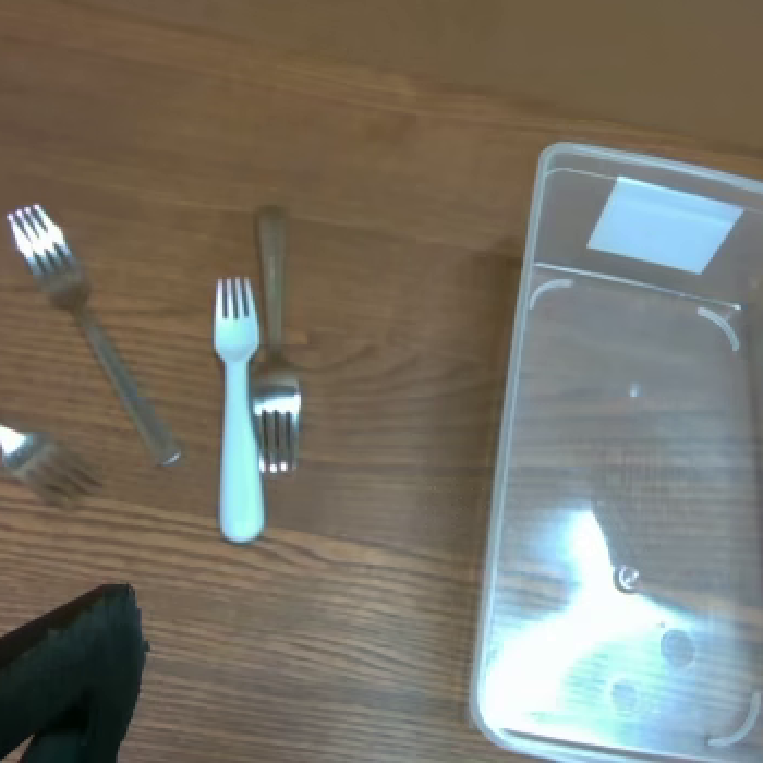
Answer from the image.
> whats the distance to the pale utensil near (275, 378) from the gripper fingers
33.5 cm
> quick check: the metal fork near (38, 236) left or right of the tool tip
left
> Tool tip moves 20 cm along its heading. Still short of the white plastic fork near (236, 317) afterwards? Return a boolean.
true
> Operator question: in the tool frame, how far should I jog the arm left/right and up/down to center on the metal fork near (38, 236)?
26.8 cm left and 3.9 cm down
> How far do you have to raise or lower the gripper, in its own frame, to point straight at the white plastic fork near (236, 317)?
8.4 cm down
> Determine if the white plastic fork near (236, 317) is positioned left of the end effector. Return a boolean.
true
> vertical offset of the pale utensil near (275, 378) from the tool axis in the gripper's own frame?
10.9 cm down
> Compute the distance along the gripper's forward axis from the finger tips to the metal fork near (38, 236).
34.0 cm
